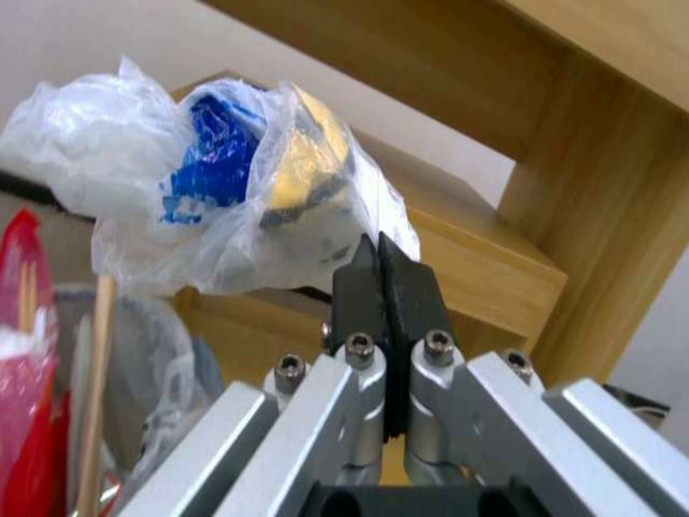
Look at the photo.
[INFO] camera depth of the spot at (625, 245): 0.49 metres
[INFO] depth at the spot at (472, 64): 0.67 metres
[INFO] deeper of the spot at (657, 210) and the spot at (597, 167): the spot at (597, 167)
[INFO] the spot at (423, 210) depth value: 0.44 metres
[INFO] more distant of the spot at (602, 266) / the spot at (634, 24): the spot at (602, 266)
